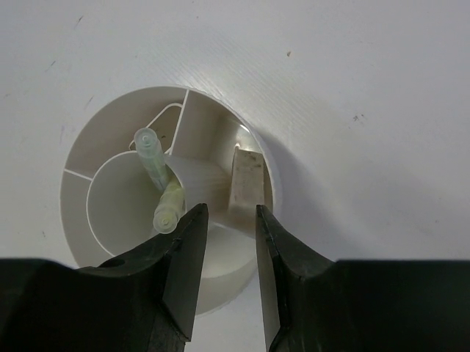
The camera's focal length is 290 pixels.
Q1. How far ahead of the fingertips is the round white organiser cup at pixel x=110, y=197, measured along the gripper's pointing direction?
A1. 19 mm

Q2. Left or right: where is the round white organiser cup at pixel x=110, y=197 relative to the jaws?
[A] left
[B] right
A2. [A] left

